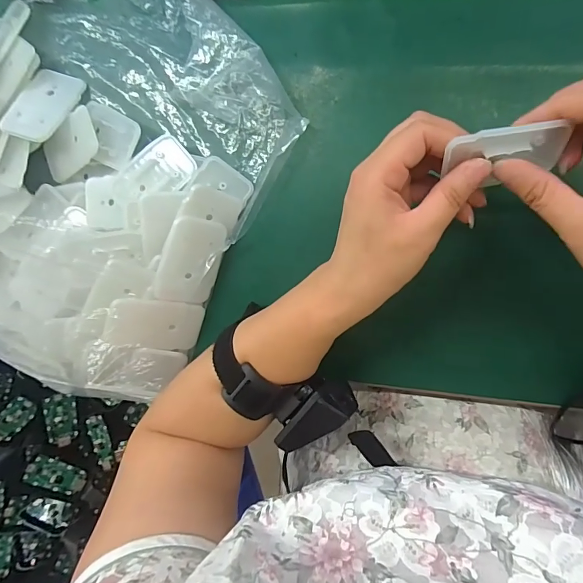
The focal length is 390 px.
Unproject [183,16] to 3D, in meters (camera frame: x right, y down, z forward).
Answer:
(-0.082, -0.215, 0.304)

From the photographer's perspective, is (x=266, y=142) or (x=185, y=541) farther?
(x=266, y=142)

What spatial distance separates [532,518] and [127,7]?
1.516 feet

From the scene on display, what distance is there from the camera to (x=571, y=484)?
0.925ft

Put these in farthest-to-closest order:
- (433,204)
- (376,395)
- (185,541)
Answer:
(376,395), (185,541), (433,204)

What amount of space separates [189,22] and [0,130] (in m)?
0.17

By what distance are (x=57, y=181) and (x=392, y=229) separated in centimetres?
30.7

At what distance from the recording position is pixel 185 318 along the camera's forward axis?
1.110 ft

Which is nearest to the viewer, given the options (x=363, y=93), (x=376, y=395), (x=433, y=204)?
(x=433, y=204)

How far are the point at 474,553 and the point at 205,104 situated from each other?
0.35m

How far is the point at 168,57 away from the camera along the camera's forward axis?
12.63 inches

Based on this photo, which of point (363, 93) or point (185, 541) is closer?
point (185, 541)

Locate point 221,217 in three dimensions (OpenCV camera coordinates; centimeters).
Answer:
(-5.3, -6.0, 32.0)

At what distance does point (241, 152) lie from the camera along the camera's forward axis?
0.32 m

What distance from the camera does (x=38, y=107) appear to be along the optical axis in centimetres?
33.8

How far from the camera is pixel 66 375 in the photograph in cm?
35.5

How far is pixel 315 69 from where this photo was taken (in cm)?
29.4

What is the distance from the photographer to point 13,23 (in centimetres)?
34.1

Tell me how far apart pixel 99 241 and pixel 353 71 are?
0.23 meters

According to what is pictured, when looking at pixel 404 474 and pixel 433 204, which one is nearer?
pixel 433 204

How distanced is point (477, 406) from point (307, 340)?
0.18m

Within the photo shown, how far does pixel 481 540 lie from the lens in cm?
20.7

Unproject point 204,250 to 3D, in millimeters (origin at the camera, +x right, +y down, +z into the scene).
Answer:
(-66, -34, 322)
